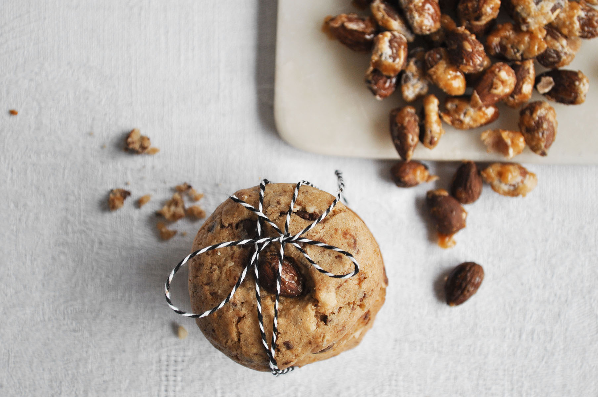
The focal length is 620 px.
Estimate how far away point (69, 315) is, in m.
0.29
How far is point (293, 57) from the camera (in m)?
0.29
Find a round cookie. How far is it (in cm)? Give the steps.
Pixel: (300, 314)
Edges: (189, 282), (384, 279)
Size in the image = sqrt((384 - 189)^2 + (282 - 279)^2) = 195 px
Physical size ≈ 7.0 cm
Distance from the camera = focal length * physical size / size in the image = 620 * 7.0 / 195 = 22.3 cm
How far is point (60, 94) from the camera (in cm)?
29.8
